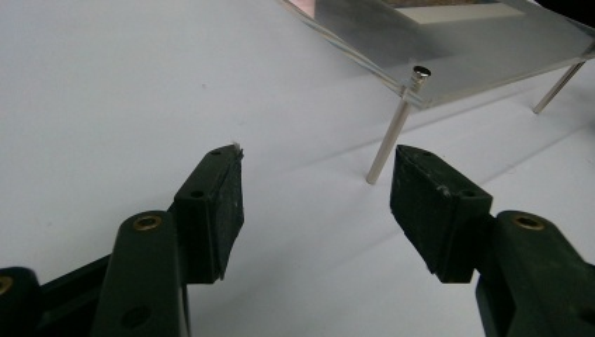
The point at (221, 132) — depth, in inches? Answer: 6.7 inches
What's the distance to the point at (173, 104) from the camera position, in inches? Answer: 6.8 inches
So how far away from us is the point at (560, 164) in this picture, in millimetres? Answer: 245 millimetres
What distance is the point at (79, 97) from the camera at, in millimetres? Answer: 157 millimetres
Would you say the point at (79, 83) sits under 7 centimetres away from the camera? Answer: no
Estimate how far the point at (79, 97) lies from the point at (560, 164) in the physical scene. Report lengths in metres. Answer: 0.340 metres
